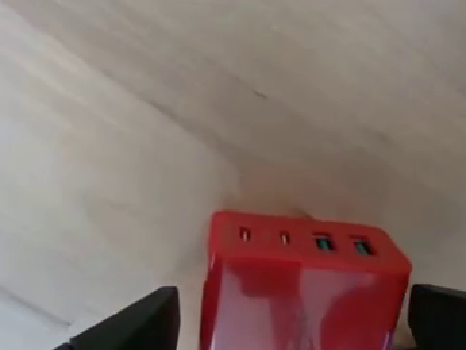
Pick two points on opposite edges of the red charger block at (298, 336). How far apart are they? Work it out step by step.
True size ≈ 4.3 cm
Edges: (200, 328), (390, 344)
Apparent size = √((390 − 200)² + (344 − 328)²) = 191 px
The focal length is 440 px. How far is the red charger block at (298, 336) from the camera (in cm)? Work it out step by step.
Distance from the camera = focal length × true size / apparent size = 440 × 4.3 / 191 = 9.9 cm
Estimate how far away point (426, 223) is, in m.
0.119
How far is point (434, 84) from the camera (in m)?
0.105
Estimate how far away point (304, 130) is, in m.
0.108
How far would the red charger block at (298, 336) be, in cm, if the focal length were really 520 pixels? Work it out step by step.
Distance from the camera = focal length × true size / apparent size = 520 × 4.3 / 191 = 11.7 cm
